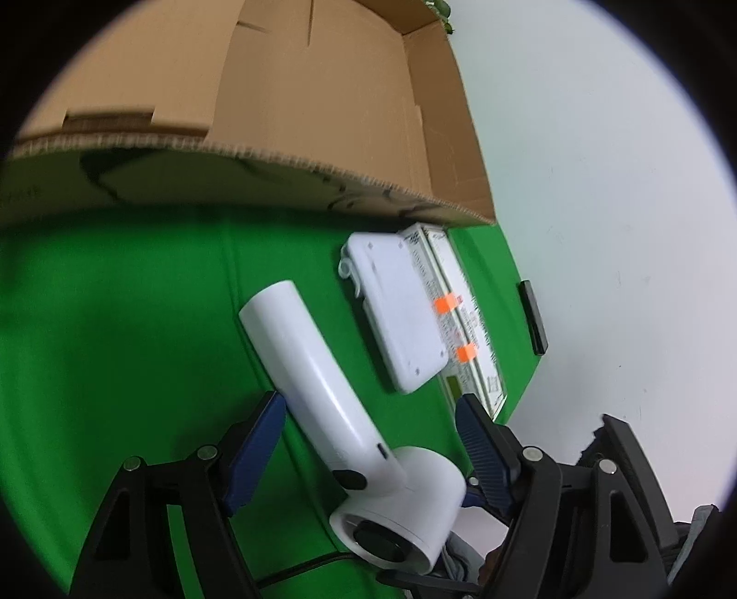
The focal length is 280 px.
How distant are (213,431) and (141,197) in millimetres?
112

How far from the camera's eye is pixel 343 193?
14.2 cm

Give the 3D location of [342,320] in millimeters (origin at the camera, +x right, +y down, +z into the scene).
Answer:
(-18, -1, 181)

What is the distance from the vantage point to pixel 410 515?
0.351 feet

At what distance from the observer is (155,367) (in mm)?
94

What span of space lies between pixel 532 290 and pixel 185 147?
67.8 cm

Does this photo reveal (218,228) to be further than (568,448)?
No

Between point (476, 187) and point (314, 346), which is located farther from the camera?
point (476, 187)

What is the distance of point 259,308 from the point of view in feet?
0.394

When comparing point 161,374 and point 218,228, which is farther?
point 218,228

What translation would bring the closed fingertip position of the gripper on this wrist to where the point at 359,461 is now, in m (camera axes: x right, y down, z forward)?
(-0.005, 0.030, -0.009)

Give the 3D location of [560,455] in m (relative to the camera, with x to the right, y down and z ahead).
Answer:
(0.536, 0.381, 0.610)

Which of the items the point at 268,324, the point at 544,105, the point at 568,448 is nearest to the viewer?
the point at 268,324

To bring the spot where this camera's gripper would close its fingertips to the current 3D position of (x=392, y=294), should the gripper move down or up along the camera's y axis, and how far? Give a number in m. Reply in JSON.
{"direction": "up", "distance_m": 0.052}

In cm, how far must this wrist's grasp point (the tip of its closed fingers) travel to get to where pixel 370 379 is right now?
5.5

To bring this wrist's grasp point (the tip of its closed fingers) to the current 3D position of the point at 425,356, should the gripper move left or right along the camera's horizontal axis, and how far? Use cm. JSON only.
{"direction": "right", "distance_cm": 3.8}

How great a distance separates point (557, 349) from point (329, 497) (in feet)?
2.219

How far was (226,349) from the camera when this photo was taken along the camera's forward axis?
0.122 metres

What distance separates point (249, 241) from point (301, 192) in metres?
0.039

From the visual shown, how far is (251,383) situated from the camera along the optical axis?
127 millimetres

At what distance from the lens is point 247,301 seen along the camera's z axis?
0.135 meters

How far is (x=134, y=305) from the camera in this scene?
92 mm

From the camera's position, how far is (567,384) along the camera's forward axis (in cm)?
59.3

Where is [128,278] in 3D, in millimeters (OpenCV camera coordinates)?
(-107, -19, 90)

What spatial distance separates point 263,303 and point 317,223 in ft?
0.279

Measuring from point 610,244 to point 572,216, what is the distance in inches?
4.56

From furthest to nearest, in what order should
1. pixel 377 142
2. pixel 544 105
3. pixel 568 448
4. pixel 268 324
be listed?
pixel 568 448, pixel 544 105, pixel 377 142, pixel 268 324
